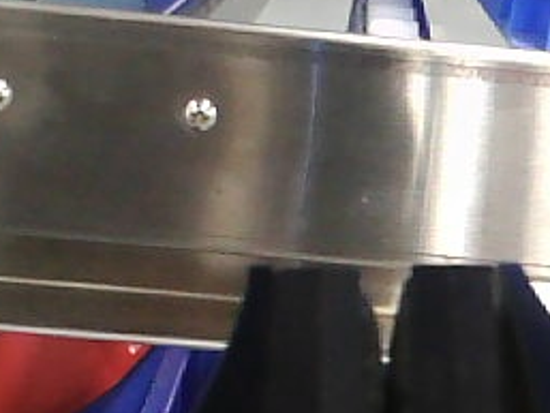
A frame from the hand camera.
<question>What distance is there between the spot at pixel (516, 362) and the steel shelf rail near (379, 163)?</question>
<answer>Close to 0.197 m.</answer>
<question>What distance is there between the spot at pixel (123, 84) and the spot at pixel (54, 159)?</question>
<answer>Close to 0.028 m.</answer>
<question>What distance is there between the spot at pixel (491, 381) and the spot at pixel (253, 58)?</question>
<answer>Close to 0.201 m.</answer>
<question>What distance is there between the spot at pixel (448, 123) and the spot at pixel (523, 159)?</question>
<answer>Close to 0.023 m.</answer>
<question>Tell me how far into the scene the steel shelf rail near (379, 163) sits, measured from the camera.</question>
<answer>It's about 0.290 m away.</answer>
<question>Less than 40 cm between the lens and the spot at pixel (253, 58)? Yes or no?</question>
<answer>Yes.</answer>
